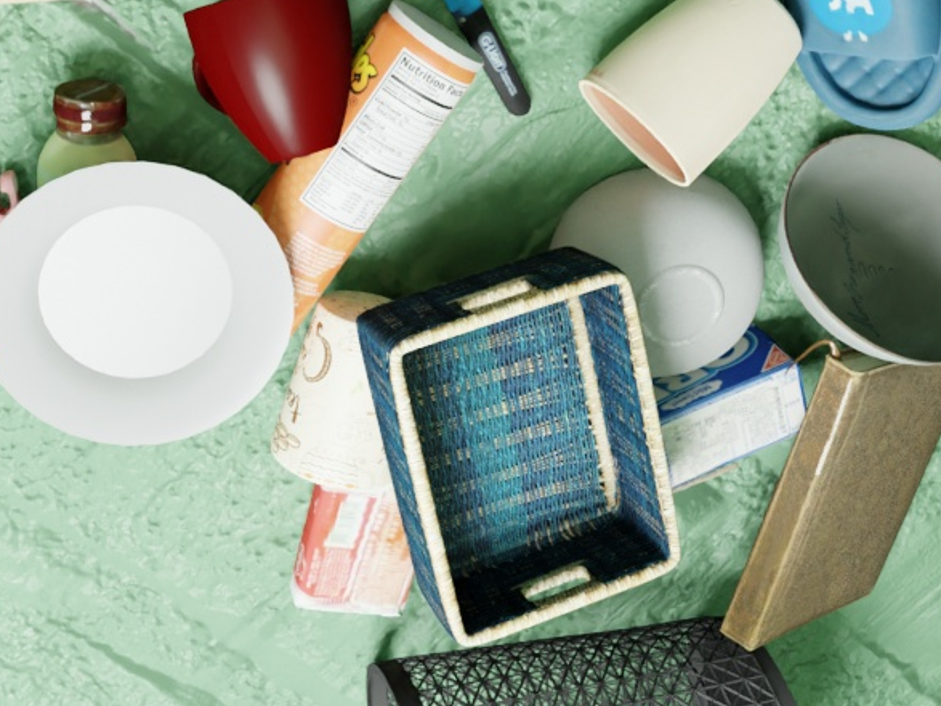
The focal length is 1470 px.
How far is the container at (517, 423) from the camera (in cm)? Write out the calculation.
Edges: (484, 272), (569, 611)
True size ≈ 19.8 cm
Apparent size = sqrt((569 - 484)^2 + (611 - 272)^2) = 349 px
Distance = focal length * true size / apparent size = 1470 * 19.8 / 349 = 83.4 cm
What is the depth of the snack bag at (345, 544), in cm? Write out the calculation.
Edges: (351, 492), (351, 613)
True size ≈ 7.8 cm
Apparent size = 613 - 492 = 121 px
Distance = focal length * true size / apparent size = 1470 * 7.8 / 121 = 94.8 cm
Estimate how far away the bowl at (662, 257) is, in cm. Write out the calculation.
Edges: (600, 181), (731, 347)
True size ≈ 12.8 cm
Apparent size = sqrt((731 - 600)^2 + (347 - 181)^2) = 211 px
Distance = focal length * true size / apparent size = 1470 * 12.8 / 211 = 89.2 cm
